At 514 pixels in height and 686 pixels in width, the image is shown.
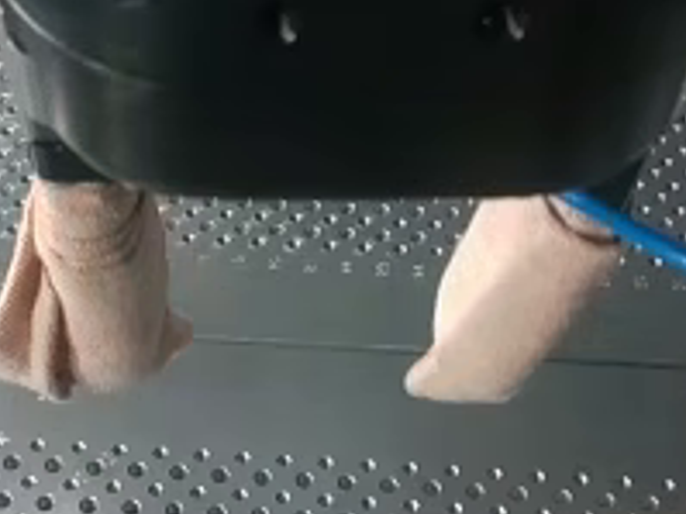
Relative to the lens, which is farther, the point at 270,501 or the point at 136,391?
the point at 136,391

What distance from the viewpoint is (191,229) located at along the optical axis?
589 mm

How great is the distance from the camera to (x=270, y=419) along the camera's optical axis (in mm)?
510

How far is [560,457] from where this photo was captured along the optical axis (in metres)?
0.51

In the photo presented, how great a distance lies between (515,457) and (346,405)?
8.4 centimetres

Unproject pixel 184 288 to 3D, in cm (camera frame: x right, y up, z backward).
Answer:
(-8.6, -1.7, -56.1)

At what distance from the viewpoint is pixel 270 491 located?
1.591 ft

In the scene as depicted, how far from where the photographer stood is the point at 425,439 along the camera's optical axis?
0.51m

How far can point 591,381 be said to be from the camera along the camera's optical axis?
542mm

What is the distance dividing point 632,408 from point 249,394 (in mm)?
189

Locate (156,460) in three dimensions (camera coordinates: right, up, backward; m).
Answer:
(-0.089, -0.097, -0.491)

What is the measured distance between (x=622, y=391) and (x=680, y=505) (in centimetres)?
6.4

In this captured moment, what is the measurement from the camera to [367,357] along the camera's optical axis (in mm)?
540

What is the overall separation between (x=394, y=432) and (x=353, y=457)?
0.03 meters

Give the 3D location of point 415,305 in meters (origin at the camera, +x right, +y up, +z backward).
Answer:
(0.038, -0.026, -0.565)

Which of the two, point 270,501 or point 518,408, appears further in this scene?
point 518,408

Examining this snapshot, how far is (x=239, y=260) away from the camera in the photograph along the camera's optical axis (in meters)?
0.58

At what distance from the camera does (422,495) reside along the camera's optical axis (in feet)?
1.61

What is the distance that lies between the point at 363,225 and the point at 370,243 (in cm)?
1.4

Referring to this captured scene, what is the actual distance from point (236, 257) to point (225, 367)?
0.07 metres
